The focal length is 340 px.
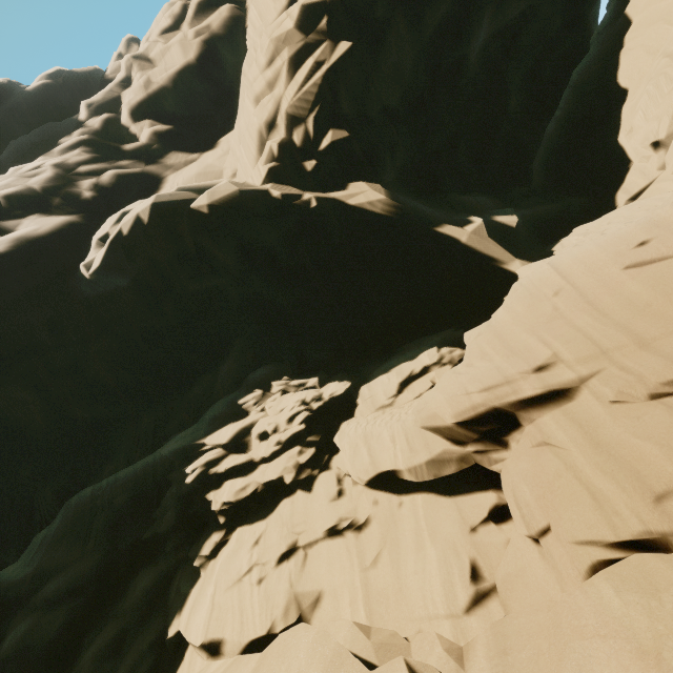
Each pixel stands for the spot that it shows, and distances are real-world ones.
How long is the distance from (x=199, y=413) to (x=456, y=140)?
22711 mm

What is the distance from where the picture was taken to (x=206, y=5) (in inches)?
1348

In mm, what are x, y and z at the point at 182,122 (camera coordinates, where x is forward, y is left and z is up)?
(32656, 14950, 20767)

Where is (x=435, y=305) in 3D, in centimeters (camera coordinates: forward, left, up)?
(1662, -491, 153)

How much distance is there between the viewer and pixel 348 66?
19641 millimetres

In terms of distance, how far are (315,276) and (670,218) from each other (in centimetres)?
1450

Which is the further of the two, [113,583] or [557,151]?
[557,151]

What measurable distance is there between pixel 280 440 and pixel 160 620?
699cm

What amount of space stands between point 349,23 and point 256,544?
2697cm

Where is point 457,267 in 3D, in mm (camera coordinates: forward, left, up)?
(16297, -5882, 3336)

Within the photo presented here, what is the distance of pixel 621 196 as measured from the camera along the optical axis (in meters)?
15.7

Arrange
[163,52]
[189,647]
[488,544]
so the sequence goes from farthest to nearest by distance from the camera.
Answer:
[163,52], [189,647], [488,544]

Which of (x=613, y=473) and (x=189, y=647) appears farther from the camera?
(x=189, y=647)

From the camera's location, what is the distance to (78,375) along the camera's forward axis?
65.6ft

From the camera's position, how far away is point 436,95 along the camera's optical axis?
21578 millimetres

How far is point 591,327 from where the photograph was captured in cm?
873

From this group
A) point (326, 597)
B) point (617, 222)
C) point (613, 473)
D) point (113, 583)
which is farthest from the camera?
point (113, 583)

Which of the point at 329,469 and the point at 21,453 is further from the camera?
the point at 21,453

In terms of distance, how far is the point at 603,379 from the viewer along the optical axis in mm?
7902

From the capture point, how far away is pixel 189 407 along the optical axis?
18.8 m

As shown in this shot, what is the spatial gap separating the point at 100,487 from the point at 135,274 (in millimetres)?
11782

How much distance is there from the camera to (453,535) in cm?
869

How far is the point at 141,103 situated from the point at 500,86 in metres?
32.9
